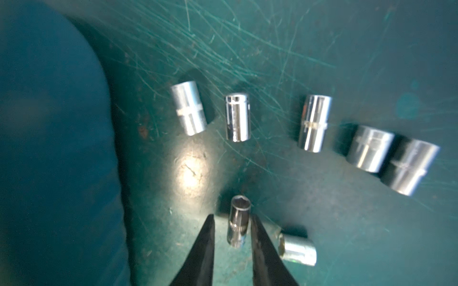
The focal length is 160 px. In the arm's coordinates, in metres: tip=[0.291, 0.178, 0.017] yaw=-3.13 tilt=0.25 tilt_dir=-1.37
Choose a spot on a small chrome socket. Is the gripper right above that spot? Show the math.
Small chrome socket: at (239, 221)
Where the gripper would land: (228, 230)
Offset right in the image ~ 0.006 m
Offset up in the image ~ 0.009 m
Image right, in the arm's axes = (cos(yaw), sin(yaw)) = (cos(-3.13), sin(-3.13)) = (-1.000, -0.012)
Image up, in the arm's axes = (-sin(yaw), cos(yaw)) = (0.012, -1.000)
Move = offset right * image right + offset up * image up = 0.006 * (-1.000, -0.012) + 0.009 * (0.012, -1.000) = (-0.006, -0.009) m
Target = tip + move = (0.291, 0.178) + (-0.006, -0.009) = (0.285, 0.169) m
Distance to move = sqrt((-0.006)**2 + (-0.009)**2) = 0.011 m
Lined up (within 0.02 m)? 0.011 < 0.02, so yes
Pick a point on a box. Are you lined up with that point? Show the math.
Box: at (49, 124)
Where the gripper would land: (228, 230)
Offset right in the image ~ -0.061 m
Offset up in the image ~ 0.062 m
Image right, in the arm's axes = (cos(yaw), sin(yaw)) = (cos(-3.13), sin(-3.13)) = (-1.000, -0.012)
Image up, in the arm's axes = (-sin(yaw), cos(yaw)) = (0.012, -1.000)
Move = offset right * image right + offset up * image up = -0.061 * (-1.000, -0.012) + 0.062 * (0.012, -1.000) = (0.062, -0.061) m
Target = tip + move = (0.291, 0.178) + (0.062, -0.061) = (0.353, 0.117) m
Distance to move = sqrt(0.062**2 + (-0.061)**2) = 0.087 m
Lined up (within 0.02 m)? 0.087 >= 0.02, so no
